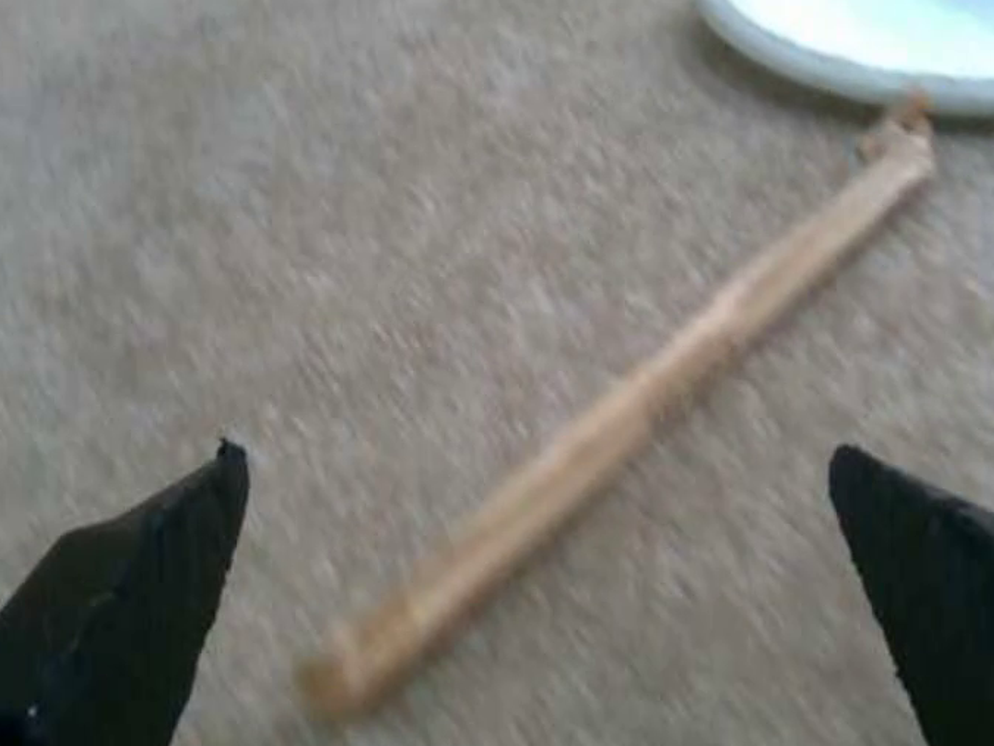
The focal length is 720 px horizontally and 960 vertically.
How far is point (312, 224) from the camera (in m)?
0.281
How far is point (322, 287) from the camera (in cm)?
26.0
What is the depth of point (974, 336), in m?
0.216
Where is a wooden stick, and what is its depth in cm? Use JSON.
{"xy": [374, 651], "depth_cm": 16.2}
